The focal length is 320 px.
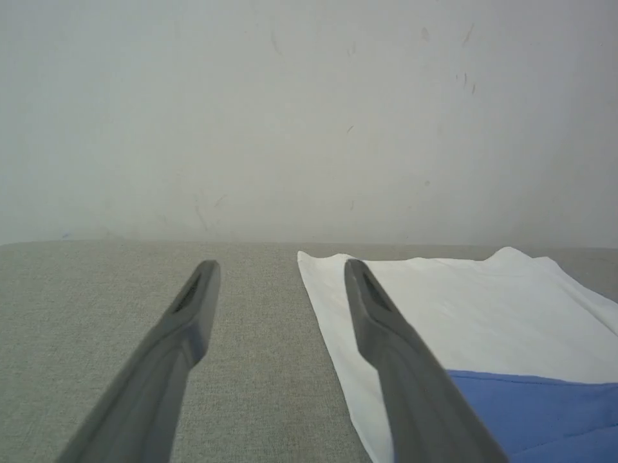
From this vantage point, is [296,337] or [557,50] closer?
[296,337]

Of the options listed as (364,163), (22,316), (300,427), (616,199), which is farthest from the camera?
(616,199)

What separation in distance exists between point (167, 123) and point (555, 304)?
511 mm

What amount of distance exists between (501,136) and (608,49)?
187 mm

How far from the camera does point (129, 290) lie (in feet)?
1.01

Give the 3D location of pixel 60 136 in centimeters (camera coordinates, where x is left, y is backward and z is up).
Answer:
(35.0, -42.1, 13.4)

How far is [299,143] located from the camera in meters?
0.47

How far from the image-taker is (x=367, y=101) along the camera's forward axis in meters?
0.45

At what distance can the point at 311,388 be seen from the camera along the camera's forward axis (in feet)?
0.74

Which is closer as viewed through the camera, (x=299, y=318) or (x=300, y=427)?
(x=300, y=427)

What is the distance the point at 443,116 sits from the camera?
18.92 inches

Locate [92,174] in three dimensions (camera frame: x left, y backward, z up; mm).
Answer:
(327, -458, 85)

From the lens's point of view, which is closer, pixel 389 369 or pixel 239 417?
pixel 389 369

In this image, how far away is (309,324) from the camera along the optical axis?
0.28 m

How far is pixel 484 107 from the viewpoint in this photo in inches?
18.99

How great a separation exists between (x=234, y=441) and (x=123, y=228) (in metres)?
0.44

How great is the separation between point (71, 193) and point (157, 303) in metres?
0.32

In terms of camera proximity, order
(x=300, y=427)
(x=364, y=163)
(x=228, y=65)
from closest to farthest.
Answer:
(x=300, y=427)
(x=228, y=65)
(x=364, y=163)

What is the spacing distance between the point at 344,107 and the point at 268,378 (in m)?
0.37

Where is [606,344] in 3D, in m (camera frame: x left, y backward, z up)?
(-0.265, -0.287, -0.101)

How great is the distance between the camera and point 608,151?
1.835 ft

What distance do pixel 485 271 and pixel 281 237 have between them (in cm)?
31.5

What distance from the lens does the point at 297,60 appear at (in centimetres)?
40.8
